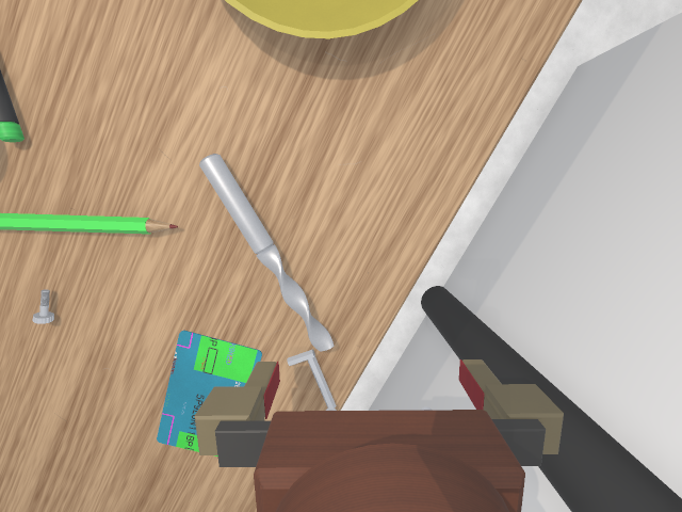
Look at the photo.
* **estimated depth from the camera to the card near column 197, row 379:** 20.7 cm
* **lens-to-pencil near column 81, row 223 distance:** 17.8 cm
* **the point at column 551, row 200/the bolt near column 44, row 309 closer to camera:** the bolt near column 44, row 309
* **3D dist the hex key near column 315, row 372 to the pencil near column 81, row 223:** 16.2 cm
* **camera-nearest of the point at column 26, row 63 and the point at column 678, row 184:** the point at column 26, row 63
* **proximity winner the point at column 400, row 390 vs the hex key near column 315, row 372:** the hex key near column 315, row 372
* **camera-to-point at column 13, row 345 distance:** 20.1 cm
